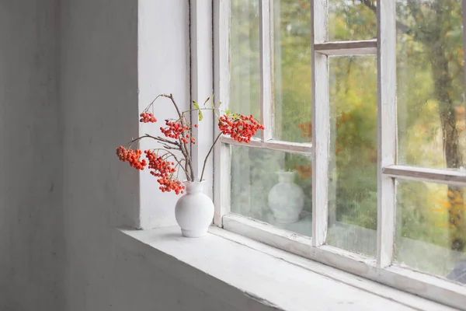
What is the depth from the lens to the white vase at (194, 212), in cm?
148.9
